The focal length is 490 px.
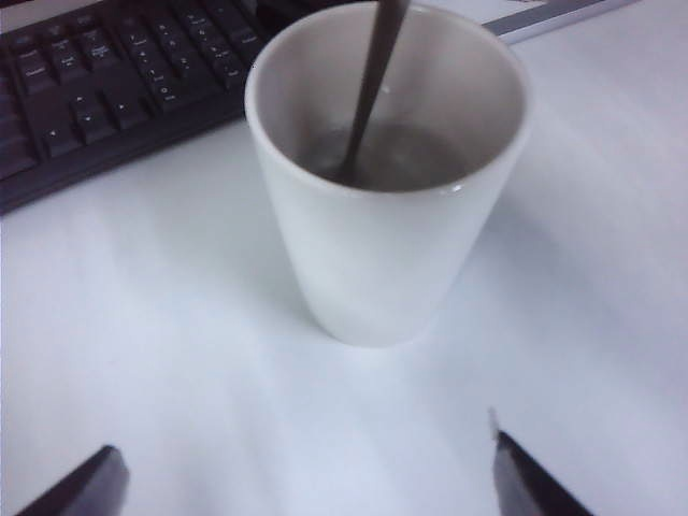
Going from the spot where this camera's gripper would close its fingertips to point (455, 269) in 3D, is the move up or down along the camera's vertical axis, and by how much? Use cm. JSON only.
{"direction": "up", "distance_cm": 3.4}

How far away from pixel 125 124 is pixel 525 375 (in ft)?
0.79

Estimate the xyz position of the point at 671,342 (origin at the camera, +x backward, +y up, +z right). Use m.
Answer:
(-0.231, -0.039, 0.150)

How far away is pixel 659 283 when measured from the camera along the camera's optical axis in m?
0.25

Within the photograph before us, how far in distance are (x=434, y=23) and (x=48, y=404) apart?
0.714 ft

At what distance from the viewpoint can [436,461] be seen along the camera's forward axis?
203mm

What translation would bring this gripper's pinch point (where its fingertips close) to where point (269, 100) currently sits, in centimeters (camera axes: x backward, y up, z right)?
(-4.8, 8.4, -1.5)

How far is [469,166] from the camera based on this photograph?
0.17m

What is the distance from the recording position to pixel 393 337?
216 millimetres

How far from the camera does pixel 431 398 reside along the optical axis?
21.7 centimetres

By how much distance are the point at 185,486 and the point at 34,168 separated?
0.18 meters

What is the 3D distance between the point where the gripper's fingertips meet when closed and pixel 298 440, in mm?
120

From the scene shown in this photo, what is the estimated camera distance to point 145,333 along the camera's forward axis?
9.08 inches

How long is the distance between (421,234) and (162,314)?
15.6cm

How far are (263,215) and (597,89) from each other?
0.23m

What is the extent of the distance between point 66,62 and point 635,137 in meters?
0.34

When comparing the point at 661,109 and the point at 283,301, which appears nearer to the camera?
the point at 283,301

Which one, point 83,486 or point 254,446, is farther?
point 254,446

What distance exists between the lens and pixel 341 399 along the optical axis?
21.6 cm

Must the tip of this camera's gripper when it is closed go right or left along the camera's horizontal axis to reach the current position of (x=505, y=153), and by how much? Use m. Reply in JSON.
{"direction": "right", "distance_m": 0.048}

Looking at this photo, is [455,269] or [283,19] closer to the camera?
[455,269]

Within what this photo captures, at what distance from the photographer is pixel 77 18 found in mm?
303

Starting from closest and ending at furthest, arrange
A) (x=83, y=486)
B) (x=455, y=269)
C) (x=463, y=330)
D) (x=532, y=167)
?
(x=83, y=486)
(x=455, y=269)
(x=463, y=330)
(x=532, y=167)

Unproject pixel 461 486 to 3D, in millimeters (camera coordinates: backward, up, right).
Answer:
(-199, -92, 44)

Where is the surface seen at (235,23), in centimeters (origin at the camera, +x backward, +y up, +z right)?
(-30.5, 14.7, -7.3)

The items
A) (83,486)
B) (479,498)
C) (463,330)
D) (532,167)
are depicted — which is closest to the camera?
(83,486)

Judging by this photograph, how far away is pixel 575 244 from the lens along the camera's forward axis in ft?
0.85
